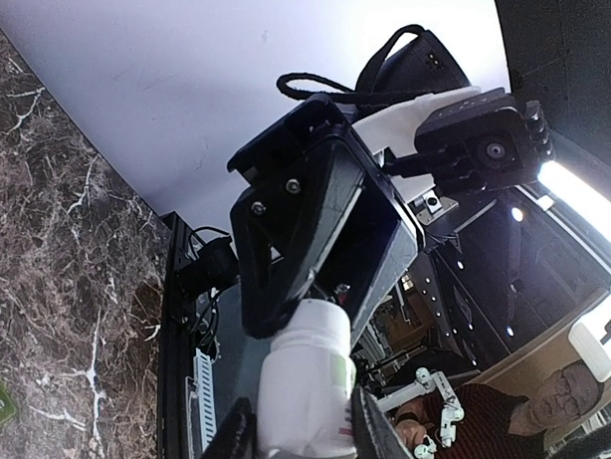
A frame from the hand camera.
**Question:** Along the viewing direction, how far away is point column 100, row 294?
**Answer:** The camera is 16.1 inches from point column 100, row 294.

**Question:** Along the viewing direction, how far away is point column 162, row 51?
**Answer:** The camera is 22.0 inches from point column 162, row 51.

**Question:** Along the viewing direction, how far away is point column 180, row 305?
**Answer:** The camera is 22.5 inches from point column 180, row 305.

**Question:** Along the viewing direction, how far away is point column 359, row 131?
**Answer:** The camera is 6.4 inches from point column 359, row 131.

